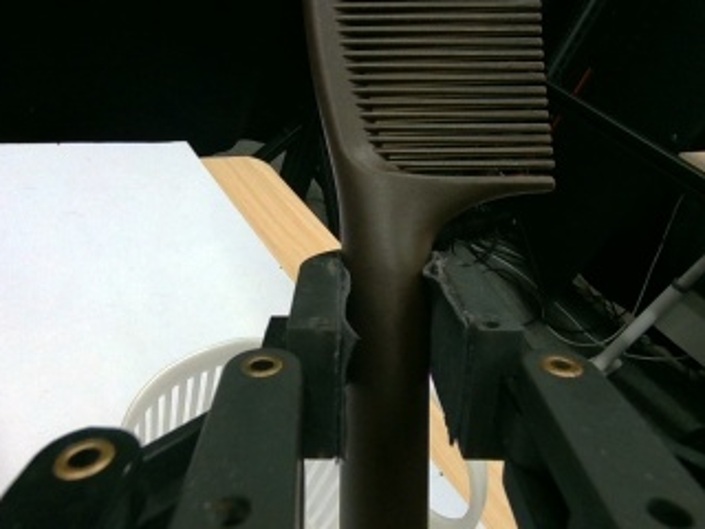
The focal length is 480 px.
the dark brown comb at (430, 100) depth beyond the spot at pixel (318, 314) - 0.8 inches
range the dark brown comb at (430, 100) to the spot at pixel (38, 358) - 10.7 inches
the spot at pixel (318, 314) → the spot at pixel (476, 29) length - 2.7 inches
